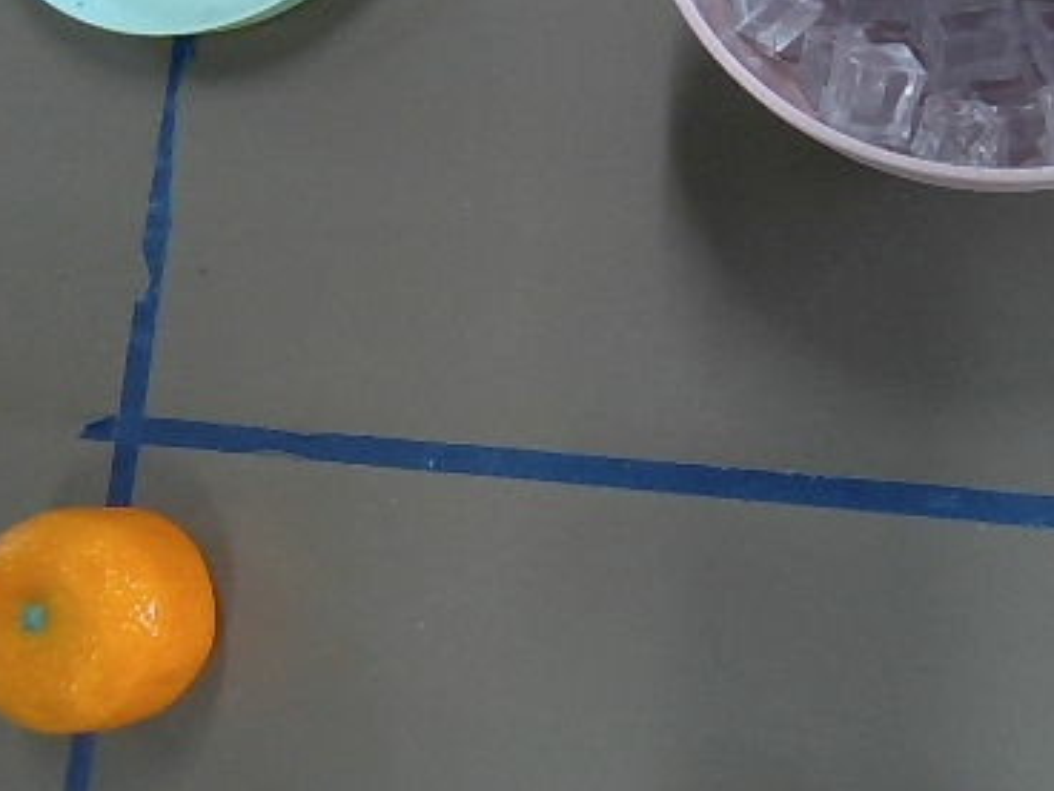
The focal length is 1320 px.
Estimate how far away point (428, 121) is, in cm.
45.6
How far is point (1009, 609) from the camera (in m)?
0.402
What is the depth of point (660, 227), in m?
0.436
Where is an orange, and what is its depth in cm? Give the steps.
Position in the image: (90, 600)
Edge pixels: (90, 508), (90, 729)
Size in the image = 729 - 508 = 221 px
Physical size ≈ 6.9 cm
Distance = focal length · physical size / size in the image = 1320 · 6.9 / 221 = 41.2 cm
